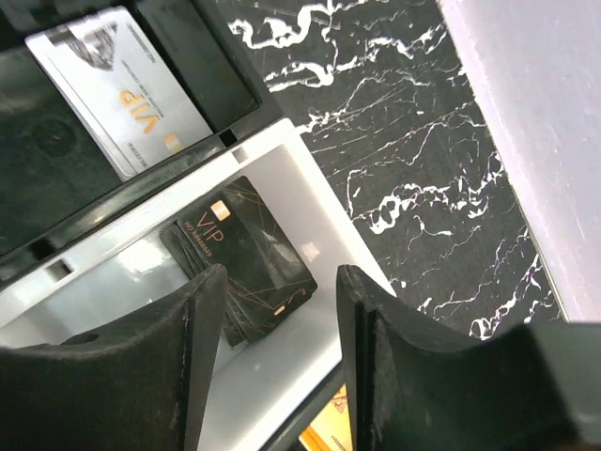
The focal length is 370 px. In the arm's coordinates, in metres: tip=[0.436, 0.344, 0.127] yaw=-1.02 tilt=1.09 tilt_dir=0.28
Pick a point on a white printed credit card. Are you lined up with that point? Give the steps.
White printed credit card: at (99, 58)
Where the gripper would land, going straight down: (210, 275)
Gap right in the picture ≈ -0.073 m
Gap up in the picture ≈ 0.120 m
Picture right, in the arm's axes = (cos(yaw), sin(yaw)) = (cos(-1.02), sin(-1.02)) = (0.523, -0.852)
Picture up, in the arm's axes = (-sin(yaw), cos(yaw)) = (0.852, 0.523)
Move = gap right × picture right + gap up × picture up = -0.073 × (0.523, -0.852) + 0.120 × (0.852, 0.523) = (0.064, 0.125) m
New position = tip + move = (0.436, 0.344) + (0.064, 0.125) = (0.500, 0.469) m
Distance to move = √(0.064² + 0.125²) = 0.140 m
Lined up (within 0.02 m)? 0.140 ≥ 0.02, so no
